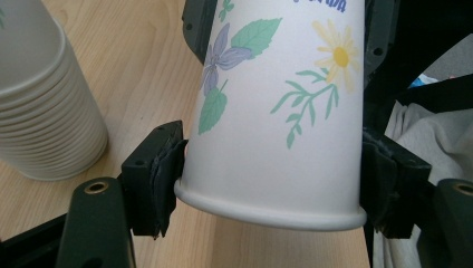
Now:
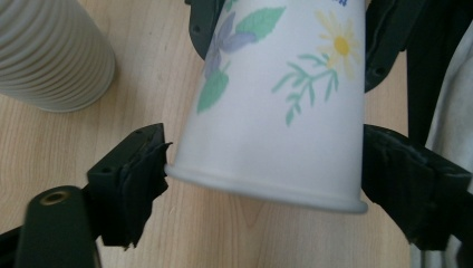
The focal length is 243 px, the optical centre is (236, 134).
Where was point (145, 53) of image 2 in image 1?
[135, 133]
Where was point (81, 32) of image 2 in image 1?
[89, 114]
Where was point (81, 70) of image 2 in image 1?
[80, 143]
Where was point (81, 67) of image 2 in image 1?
[81, 140]
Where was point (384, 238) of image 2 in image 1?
out of view
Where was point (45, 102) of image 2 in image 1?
[38, 169]
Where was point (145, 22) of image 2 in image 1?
[138, 110]
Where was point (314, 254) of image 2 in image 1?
out of view
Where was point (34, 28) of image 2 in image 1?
[58, 108]
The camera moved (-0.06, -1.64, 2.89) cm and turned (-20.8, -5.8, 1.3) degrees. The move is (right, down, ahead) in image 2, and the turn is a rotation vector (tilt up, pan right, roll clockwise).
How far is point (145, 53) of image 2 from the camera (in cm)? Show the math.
Same point in image 1: (135, 133)
Lens distortion: small
Corrected for the turn = (135, 133) rotated by (20.8, 5.8, -1.3) degrees = (156, 44)
Parallax in x = 156 - 145 = 11 px
Pixels from centre = 156 - 236 = -80 px
Depth = (focal length * move right - pixels from centre * move ahead) / parallax = (243 * (-0.06) - (-80) * 2.89) / 11 = (-14.58 - (-231.2)) / 11 = 216.62 / 11 = 19.7 cm
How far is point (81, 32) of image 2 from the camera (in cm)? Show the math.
Same point in image 1: (89, 114)
Lens distortion: small
Corrected for the turn = (89, 114) rotated by (20.8, 5.8, -1.3) degrees = (107, 25)
Parallax in x = 107 - 81 = 26 px
Pixels from centre = 107 - 236 = -129 px
Depth = (focal length * move right - pixels from centre * move ahead) / parallax = (243 * (-0.06) - (-129) * 2.89) / 26 = (-14.58 - (-372.81)) / 26 = 358.23 / 26 = 13.8 cm
